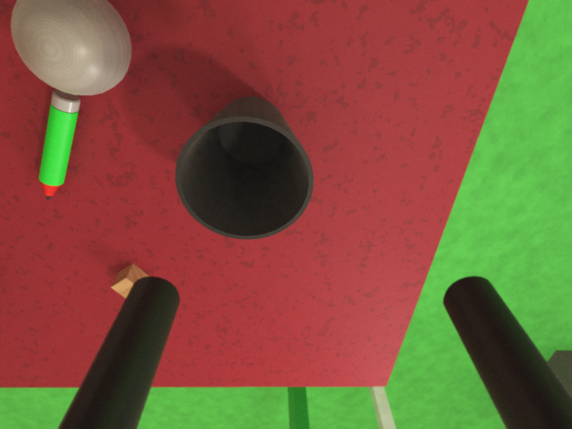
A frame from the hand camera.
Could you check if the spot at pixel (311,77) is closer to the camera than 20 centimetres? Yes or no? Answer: No.
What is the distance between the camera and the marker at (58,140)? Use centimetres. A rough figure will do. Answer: 27 centimetres.
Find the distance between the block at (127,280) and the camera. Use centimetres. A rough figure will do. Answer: 34 centimetres.
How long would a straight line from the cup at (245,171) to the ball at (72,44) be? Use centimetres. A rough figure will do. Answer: 14 centimetres.
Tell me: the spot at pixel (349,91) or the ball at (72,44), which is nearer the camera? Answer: The ball at (72,44).
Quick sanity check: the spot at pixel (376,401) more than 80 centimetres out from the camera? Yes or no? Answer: Yes.
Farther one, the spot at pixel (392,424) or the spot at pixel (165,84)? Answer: The spot at pixel (392,424).
